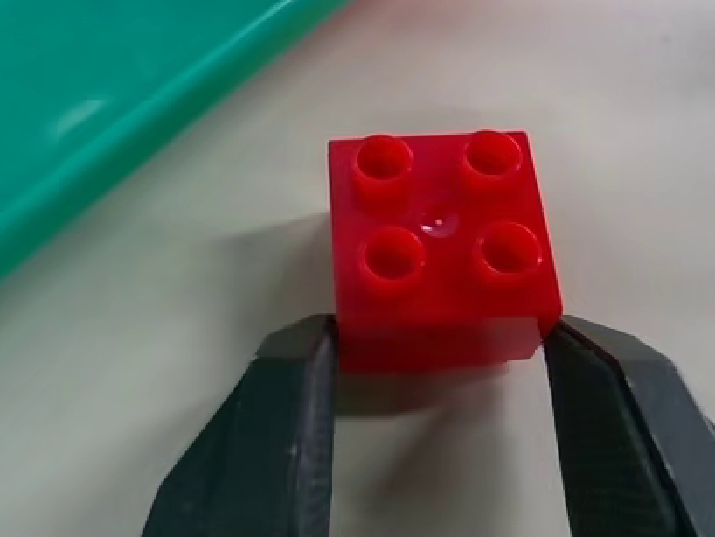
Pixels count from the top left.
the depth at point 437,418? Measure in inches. Approximately 4.2 inches
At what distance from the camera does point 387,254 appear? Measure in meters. Approximately 0.100 meters
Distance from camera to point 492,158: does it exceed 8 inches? Nope
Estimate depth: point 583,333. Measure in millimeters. Approximately 91 millimeters
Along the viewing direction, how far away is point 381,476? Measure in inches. Approximately 4.1 inches
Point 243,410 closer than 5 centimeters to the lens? Nope
